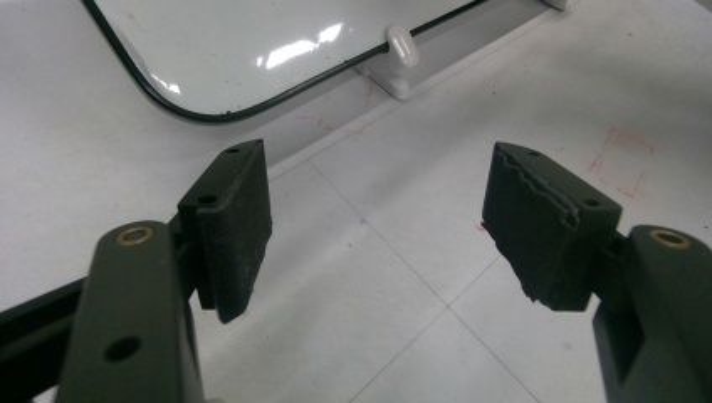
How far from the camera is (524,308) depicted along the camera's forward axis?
0.15 m

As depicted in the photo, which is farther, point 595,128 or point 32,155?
point 595,128

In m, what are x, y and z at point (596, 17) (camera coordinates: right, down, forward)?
(0.182, -0.139, 0.272)

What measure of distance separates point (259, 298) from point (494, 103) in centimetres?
16.8

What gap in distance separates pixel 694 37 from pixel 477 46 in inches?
6.83

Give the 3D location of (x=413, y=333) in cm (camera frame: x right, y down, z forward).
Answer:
(2.2, 5.0, 13.8)

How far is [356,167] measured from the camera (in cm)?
17.9

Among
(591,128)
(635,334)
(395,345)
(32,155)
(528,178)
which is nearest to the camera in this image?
(635,334)

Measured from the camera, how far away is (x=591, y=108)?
218 mm

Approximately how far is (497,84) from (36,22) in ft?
0.92

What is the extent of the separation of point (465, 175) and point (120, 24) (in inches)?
6.14

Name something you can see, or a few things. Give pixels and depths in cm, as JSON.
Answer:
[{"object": "whiteboard", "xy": [252, 51], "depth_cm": 14.9}]

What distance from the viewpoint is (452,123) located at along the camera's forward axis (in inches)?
7.89

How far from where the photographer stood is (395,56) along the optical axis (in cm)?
18.1

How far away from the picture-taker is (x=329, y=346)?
5.22 inches

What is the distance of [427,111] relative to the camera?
203 mm

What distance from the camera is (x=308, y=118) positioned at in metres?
0.19

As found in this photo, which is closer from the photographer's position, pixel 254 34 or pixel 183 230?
pixel 183 230
